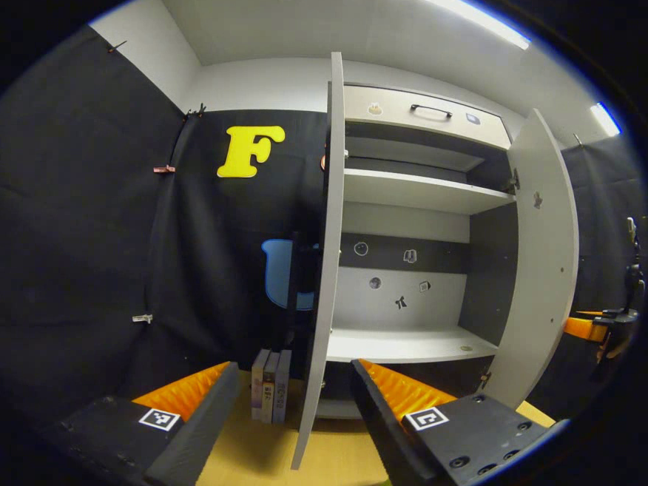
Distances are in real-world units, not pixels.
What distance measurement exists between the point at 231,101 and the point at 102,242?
1.050 meters

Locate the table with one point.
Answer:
(265, 464)

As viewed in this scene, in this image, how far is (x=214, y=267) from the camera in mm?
849

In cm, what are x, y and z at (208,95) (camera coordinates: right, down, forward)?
(-62.9, -99.9, 101.3)

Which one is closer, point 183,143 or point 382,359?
point 382,359

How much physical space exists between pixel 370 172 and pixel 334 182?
0.322 metres

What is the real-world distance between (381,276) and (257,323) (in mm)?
539

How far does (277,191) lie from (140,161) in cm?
57.8

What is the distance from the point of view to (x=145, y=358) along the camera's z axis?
624mm

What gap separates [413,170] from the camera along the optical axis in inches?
30.20

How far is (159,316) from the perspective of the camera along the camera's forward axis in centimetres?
75.3

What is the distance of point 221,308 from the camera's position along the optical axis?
848 millimetres

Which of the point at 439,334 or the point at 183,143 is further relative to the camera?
the point at 183,143

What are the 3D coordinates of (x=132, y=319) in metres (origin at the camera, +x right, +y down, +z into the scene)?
(-0.682, 0.315, 0.606)

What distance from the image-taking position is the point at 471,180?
710 mm

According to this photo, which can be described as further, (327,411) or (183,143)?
(183,143)

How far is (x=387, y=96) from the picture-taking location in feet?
1.676

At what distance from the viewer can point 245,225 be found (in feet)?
2.991
